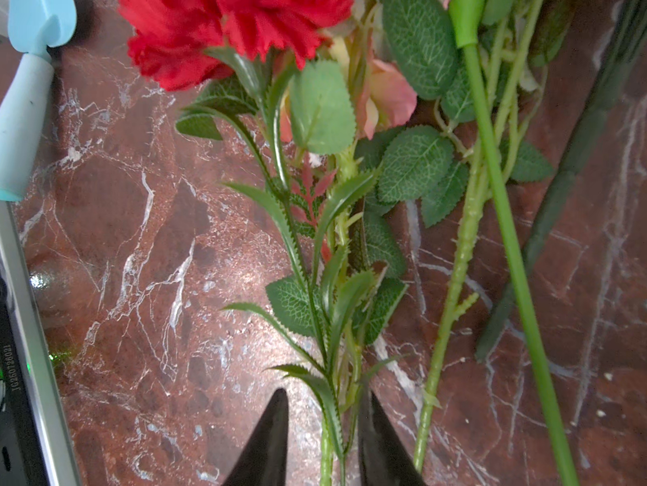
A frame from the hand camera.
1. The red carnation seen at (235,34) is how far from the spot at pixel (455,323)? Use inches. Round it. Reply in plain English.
Roughly 6 inches in a straight line.
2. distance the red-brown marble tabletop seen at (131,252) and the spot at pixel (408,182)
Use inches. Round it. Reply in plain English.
Around 7 inches, point to point.
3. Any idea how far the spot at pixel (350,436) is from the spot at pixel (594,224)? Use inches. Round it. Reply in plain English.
Best guess: 6 inches.
